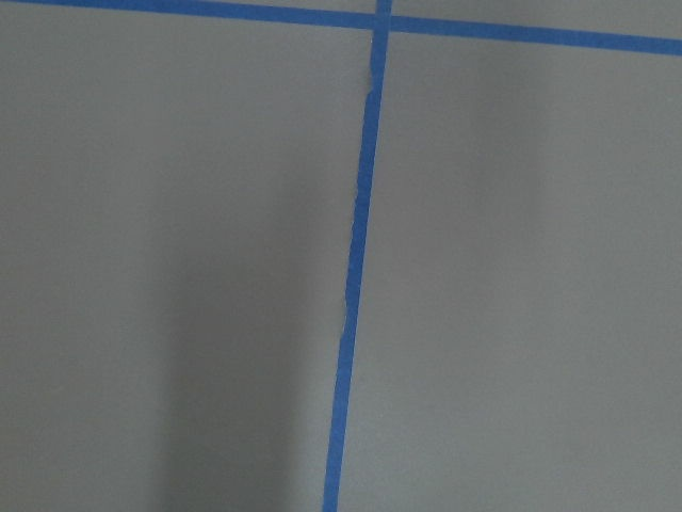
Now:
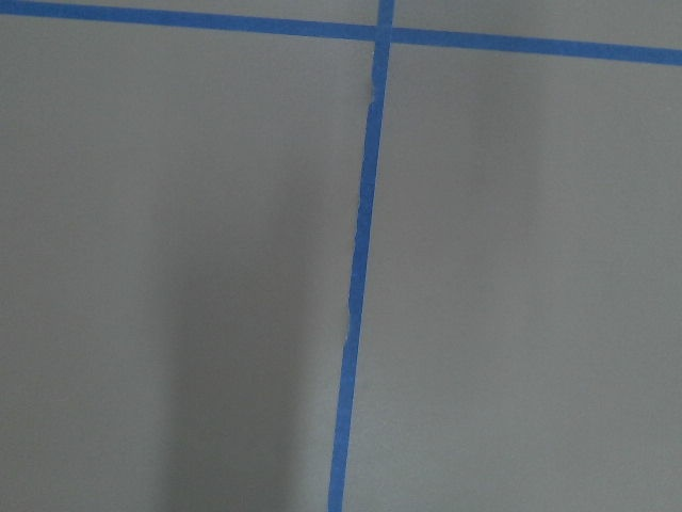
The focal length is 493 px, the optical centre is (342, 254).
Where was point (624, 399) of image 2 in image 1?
[623, 393]
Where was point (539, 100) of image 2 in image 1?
[539, 91]
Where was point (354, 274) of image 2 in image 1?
[351, 266]
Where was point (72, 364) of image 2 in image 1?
[67, 354]
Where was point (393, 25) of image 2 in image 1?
[392, 13]
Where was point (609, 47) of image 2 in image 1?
[610, 37]
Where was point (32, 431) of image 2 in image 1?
[26, 422]
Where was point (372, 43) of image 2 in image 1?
[370, 31]
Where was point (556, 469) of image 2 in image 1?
[553, 463]
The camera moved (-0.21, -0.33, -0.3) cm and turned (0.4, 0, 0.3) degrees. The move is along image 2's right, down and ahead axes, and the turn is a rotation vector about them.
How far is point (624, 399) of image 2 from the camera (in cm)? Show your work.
In image 1: (623, 393)
Lens distortion: small
Corrected for the turn = (623, 393) rotated by (-0.4, 0, -0.3) degrees = (624, 395)
Parallax in y = 395 − 399 = -4 px, too small to triangulate
Estimated depth ≈ 31.8 cm
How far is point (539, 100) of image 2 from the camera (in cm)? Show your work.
In image 1: (539, 91)
Lens distortion: small
Corrected for the turn = (539, 91) rotated by (-0.4, 0, -0.3) degrees = (538, 94)
Parallax in y = 94 − 100 = -6 px, too small to triangulate
Estimated depth ≈ 31.7 cm
